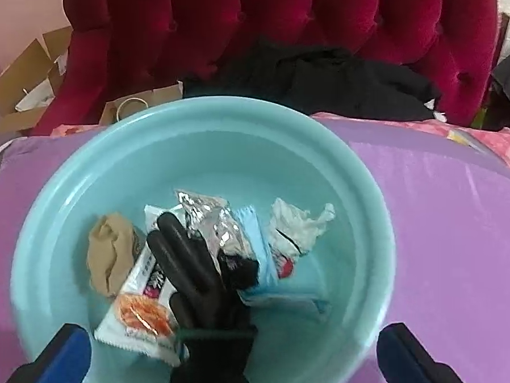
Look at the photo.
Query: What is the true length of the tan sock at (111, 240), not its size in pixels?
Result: 6.6 centimeters
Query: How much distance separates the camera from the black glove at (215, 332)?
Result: 23.1 centimeters
